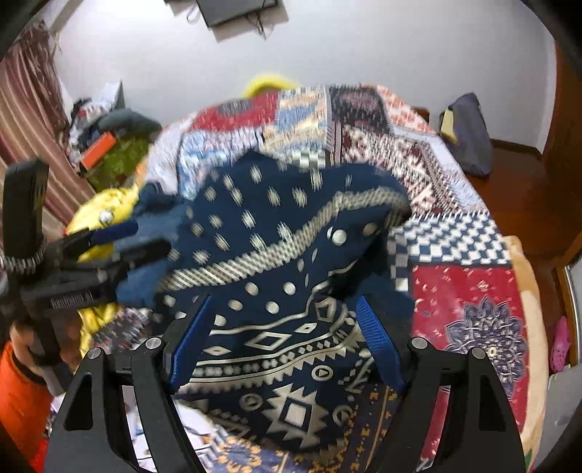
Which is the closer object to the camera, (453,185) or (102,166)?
(453,185)

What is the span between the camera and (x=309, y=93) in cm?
51.6

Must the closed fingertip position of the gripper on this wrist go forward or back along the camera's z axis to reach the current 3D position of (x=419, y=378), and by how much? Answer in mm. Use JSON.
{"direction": "back", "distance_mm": 75}

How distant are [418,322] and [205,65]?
1486mm

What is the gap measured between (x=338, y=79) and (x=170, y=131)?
0.963 m

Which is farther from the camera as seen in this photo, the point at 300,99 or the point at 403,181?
the point at 300,99

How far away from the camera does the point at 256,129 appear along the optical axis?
50.6cm

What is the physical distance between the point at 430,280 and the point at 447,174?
25.4cm

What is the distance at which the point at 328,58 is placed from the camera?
0.887 m

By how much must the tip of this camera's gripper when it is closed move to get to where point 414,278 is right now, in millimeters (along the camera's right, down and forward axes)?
(134, 4, 73)

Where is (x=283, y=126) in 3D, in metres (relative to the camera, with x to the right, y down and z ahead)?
(-0.002, -0.262, 0.468)

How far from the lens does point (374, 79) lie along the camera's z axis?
3.053 feet

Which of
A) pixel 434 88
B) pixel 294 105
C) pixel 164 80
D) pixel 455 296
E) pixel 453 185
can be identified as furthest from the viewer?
pixel 164 80

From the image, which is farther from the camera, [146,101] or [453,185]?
[146,101]

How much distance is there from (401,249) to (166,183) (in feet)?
1.712

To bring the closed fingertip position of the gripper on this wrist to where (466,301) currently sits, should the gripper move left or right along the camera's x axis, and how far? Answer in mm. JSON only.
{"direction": "right", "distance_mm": 187}

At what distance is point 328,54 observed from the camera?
0.868m

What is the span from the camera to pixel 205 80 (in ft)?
3.467

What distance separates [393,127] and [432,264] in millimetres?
366

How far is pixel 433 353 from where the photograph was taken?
0.063m

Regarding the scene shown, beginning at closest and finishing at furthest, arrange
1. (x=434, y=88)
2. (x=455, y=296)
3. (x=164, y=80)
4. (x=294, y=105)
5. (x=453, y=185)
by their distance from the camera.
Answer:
(x=455, y=296) → (x=453, y=185) → (x=294, y=105) → (x=434, y=88) → (x=164, y=80)

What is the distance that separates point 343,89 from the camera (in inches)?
19.53

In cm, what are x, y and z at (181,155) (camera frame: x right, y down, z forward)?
(-25.6, -21.3, 49.2)

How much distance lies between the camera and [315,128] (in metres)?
0.383

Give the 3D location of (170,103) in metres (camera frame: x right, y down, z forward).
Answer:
(-0.774, -0.929, 1.180)

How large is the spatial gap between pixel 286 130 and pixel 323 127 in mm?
90

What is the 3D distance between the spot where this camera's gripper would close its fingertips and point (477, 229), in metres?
0.283
